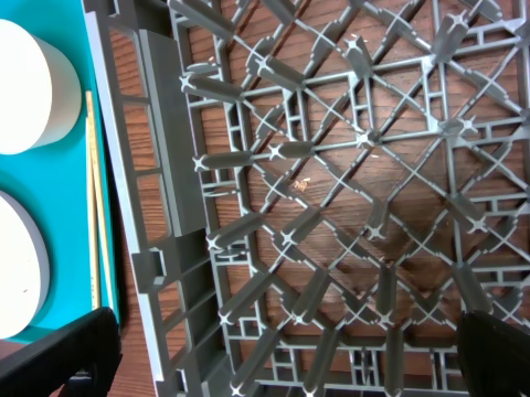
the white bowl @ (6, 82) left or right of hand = left
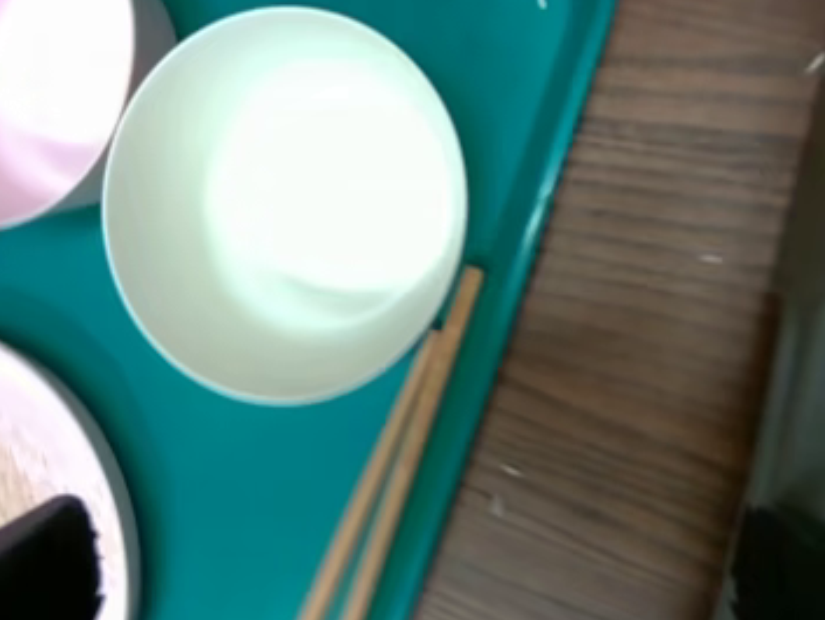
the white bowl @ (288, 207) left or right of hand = left
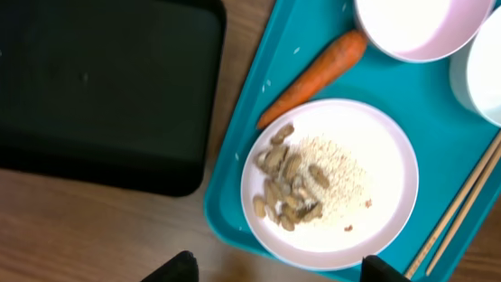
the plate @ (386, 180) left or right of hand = right
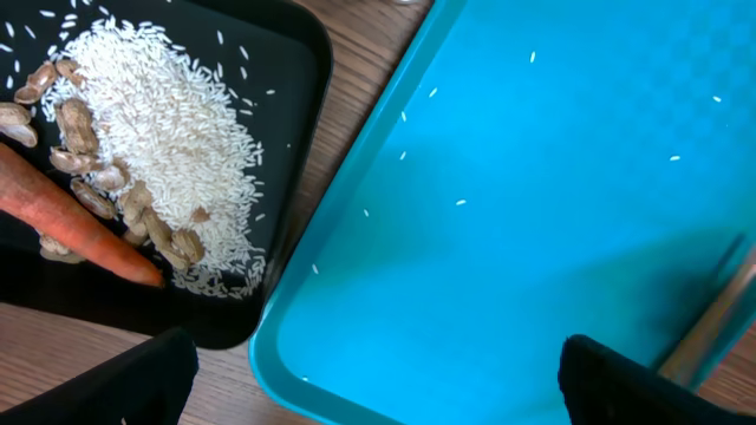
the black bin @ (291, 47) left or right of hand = left
